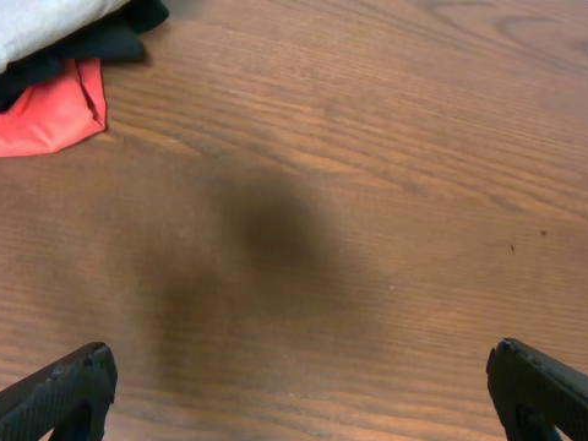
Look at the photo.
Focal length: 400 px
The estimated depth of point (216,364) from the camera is 239 mm.
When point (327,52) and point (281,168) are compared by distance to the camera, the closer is point (281,168).
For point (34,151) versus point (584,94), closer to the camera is point (34,151).
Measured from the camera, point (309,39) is 374 mm away.
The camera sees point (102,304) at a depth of 241 mm.
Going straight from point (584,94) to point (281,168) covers 359 mm.
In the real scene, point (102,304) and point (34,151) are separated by 117 mm, point to point.
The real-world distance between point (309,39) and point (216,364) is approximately 297 mm.
